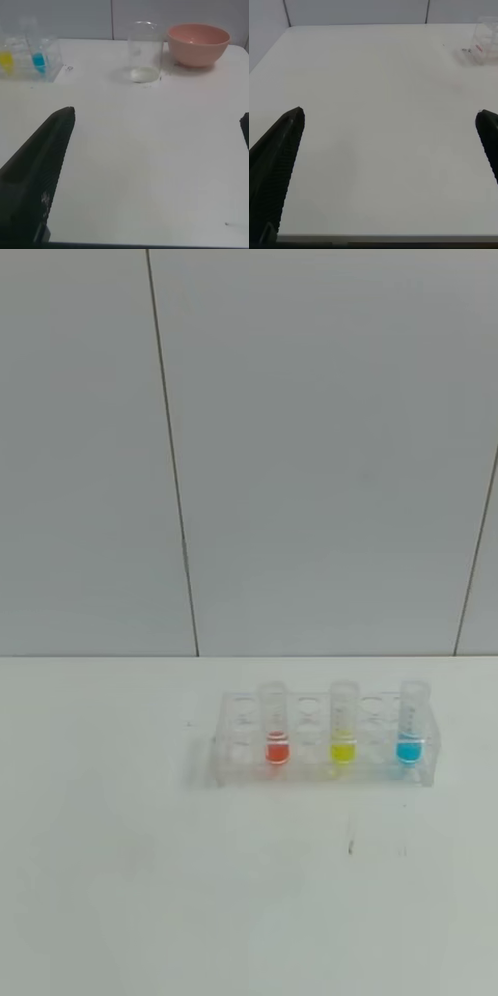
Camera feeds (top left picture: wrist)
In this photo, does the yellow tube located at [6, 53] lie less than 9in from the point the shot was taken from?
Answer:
No
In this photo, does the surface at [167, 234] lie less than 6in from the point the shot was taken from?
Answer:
No
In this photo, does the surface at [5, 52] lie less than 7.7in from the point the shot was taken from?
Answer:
No
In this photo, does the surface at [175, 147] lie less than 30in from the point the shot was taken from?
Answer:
Yes
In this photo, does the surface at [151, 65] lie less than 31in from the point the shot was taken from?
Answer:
Yes
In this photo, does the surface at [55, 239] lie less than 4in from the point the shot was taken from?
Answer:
No
